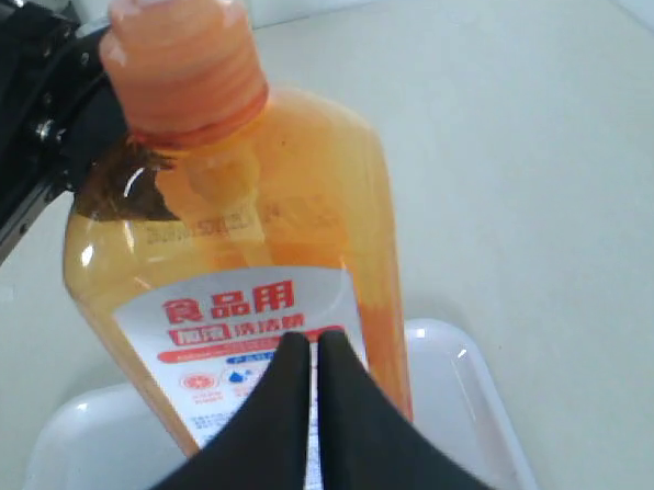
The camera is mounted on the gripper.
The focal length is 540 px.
**Question:** The spot at pixel <248, 186> and the spot at pixel <457, 112>: which is further from the camera?
**Answer:** spot at pixel <457, 112>

**Question:** Which is closest to the camera between the spot at pixel <48, 407> and the spot at pixel <412, 31>?
**Answer:** spot at pixel <48, 407>

**Question:** I'm trying to figure out if the spot at pixel <192, 57> or the spot at pixel <279, 106> is closer to the camera. Which?
**Answer:** spot at pixel <192, 57>

**Question:** If I'm looking through this camera, how far away is the spot at pixel <206, 198> (mm)? Digits only.
**Answer:** 131

**Question:** How far is the spot at pixel <248, 186> away from the spot at pixel <206, 198> (mm)? Digits only.
**Answer:** 11

**Question:** How far are the spot at pixel <48, 407> and the spot at pixel <279, 106> from each other (mm)? Digits only.
**Answer:** 288

**Question:** What is the Euclidean distance between the spot at pixel <457, 112> and the spot at pixel <412, 31> (mm)? Digits only.
**Answer:** 180

